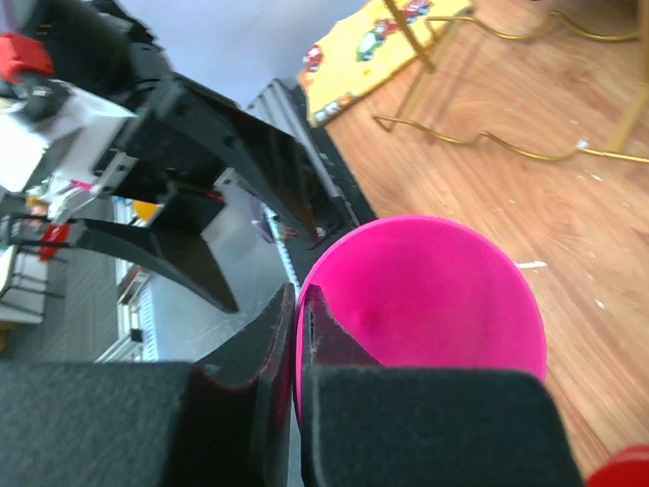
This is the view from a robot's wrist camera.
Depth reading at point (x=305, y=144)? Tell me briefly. The distance between the lens and point (x=305, y=144) is 69.2 centimetres.
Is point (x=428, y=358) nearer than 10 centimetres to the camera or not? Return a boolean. False
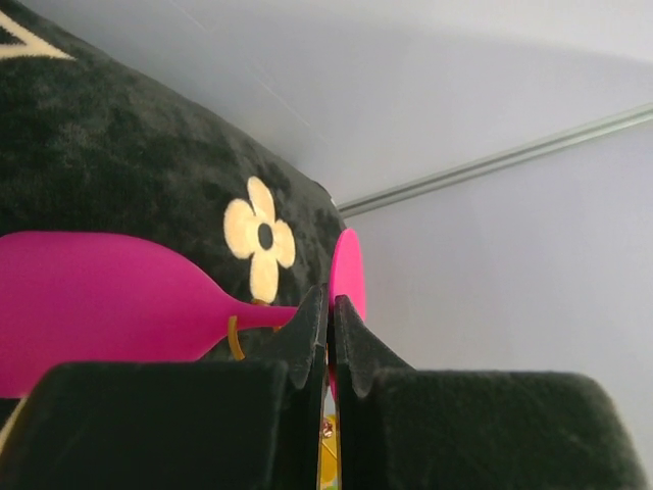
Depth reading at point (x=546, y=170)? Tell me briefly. The distance between the lens and point (x=546, y=170) is 82.1 centimetres.
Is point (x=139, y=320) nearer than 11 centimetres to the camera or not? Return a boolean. False
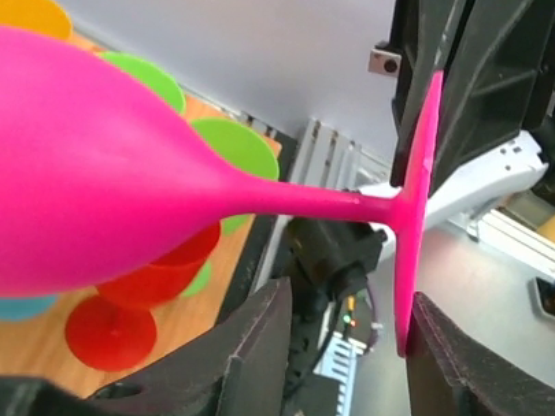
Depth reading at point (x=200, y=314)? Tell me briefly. The distance between the lens and point (x=200, y=314) is 53.0 centimetres.
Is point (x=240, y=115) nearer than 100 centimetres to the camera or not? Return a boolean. True
